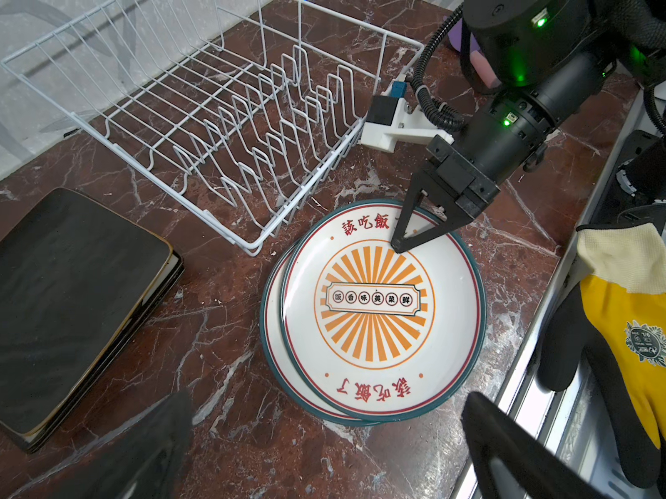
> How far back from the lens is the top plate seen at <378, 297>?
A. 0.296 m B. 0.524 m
A
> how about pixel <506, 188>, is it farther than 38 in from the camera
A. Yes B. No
B
